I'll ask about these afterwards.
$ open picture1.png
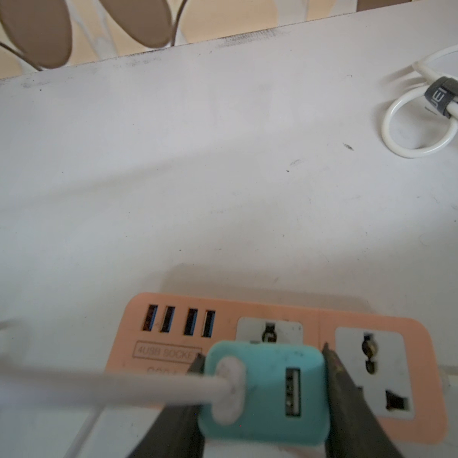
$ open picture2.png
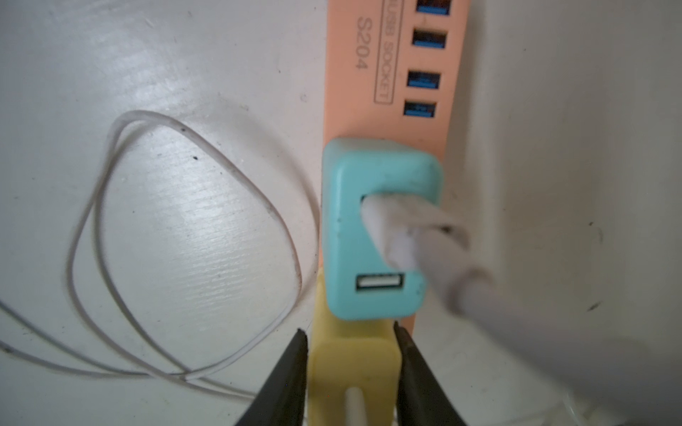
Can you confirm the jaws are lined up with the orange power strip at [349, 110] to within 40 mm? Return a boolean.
false
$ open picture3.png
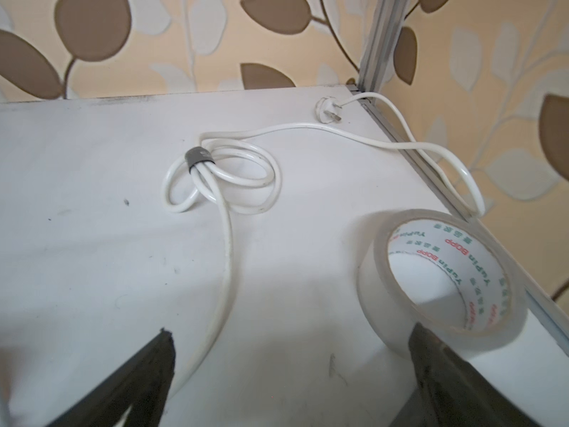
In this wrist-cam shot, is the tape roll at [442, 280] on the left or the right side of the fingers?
right
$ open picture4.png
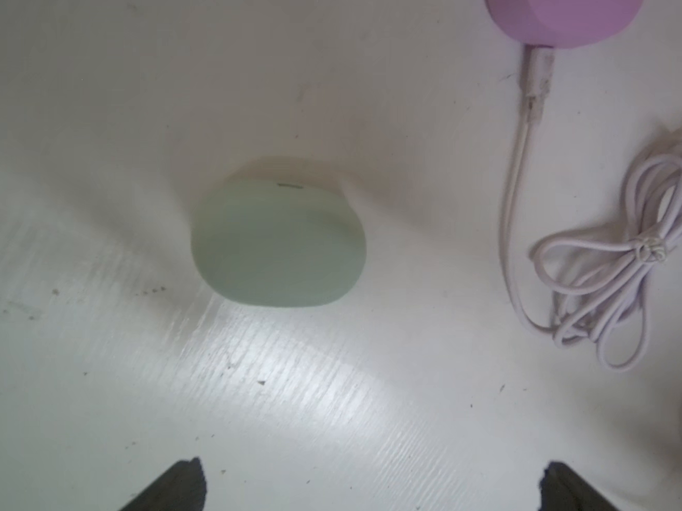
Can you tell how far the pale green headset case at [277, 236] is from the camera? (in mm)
110 mm
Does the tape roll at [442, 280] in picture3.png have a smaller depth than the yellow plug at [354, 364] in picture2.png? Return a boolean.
false
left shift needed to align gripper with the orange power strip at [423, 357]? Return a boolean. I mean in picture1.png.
false
